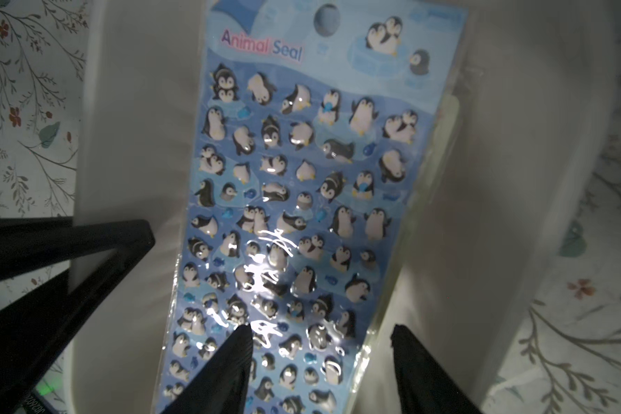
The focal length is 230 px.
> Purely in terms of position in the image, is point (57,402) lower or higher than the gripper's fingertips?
lower
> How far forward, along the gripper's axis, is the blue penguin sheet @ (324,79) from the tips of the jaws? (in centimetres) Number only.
3.7
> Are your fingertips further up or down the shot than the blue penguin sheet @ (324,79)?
down
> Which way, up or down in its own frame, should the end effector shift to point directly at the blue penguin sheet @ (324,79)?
up
